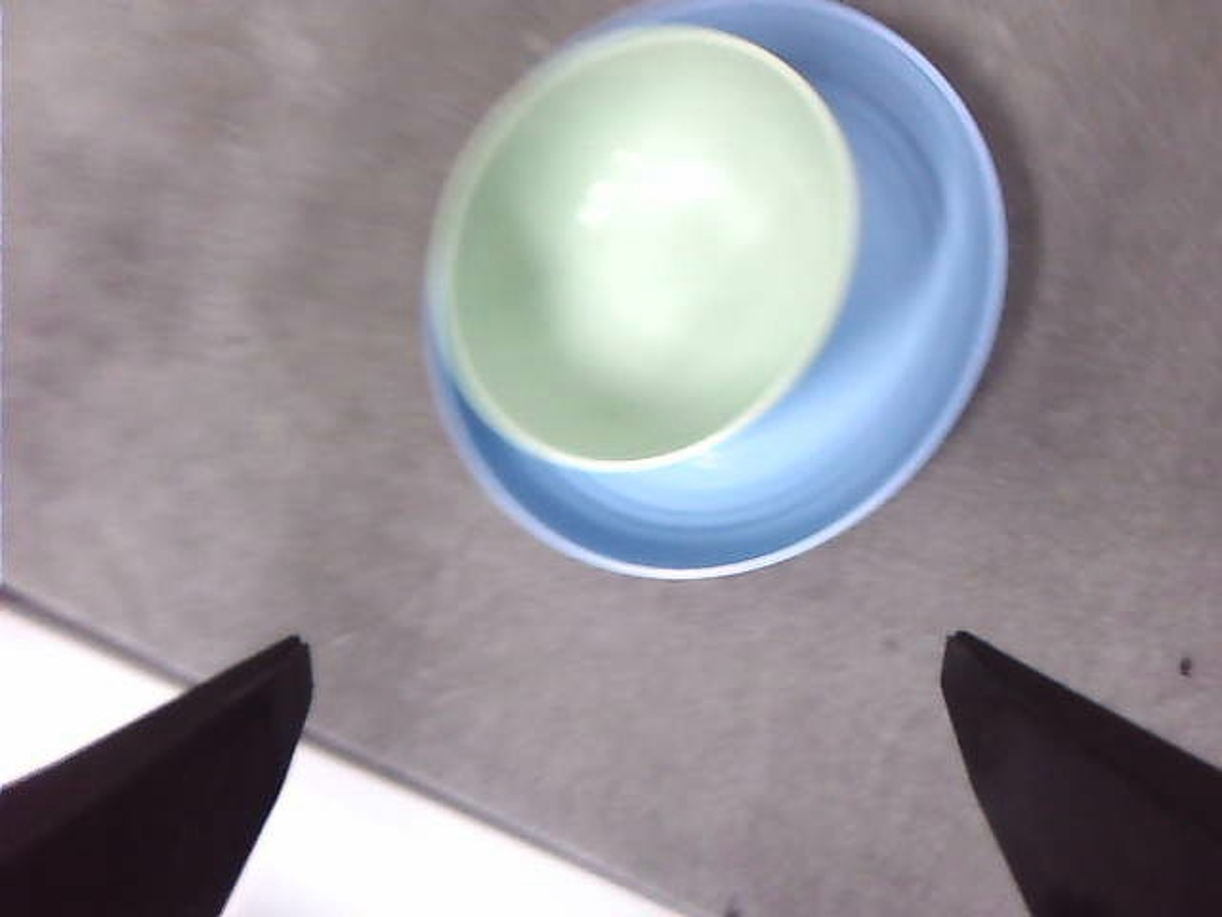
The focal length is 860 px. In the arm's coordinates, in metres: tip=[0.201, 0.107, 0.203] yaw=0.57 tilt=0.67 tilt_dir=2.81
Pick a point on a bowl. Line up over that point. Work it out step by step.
Bowl: pixel (640, 251)
Where the gripper would land: (868, 615)
Gap right in the picture: about -0.077 m
Gap up in the picture: about 0.132 m
Picture right, in the arm's axes = (cos(yaw), sin(yaw)) = (cos(0.57), sin(0.57)) = (0.842, 0.540)
Picture up, in the arm's axes = (-sin(yaw), cos(yaw)) = (-0.540, 0.842)
Move = gap right * picture right + gap up * picture up = -0.077 * (0.842, 0.540) + 0.132 * (-0.540, 0.842) = (-0.136, 0.070) m
Goal = tip + move = (0.201, 0.107) + (-0.136, 0.070) = (0.065, 0.177) m
Distance to move = sqrt((-0.136)^2 + 0.070^2) = 0.153 m
Lined up before moving (within 0.02 m)? 0.153 >= 0.02, so no
